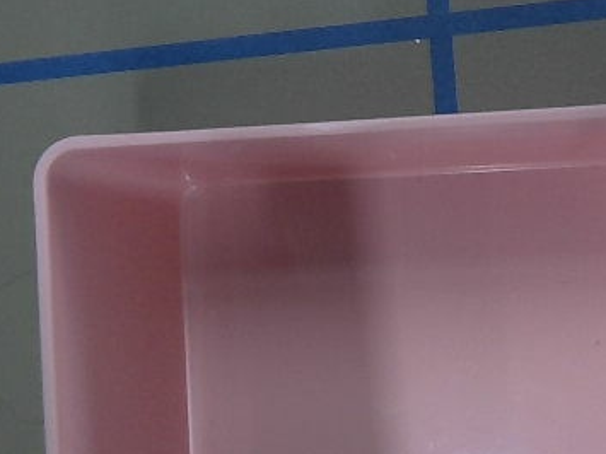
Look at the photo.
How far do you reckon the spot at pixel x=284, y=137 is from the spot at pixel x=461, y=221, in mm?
116 mm.
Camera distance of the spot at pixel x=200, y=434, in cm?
36.6 cm.
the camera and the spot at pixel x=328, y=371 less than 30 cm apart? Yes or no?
No.
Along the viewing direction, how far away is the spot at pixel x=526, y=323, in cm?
33.5 cm.
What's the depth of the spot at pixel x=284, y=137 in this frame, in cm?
25.7 cm.
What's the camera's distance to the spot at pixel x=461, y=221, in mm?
340 mm.
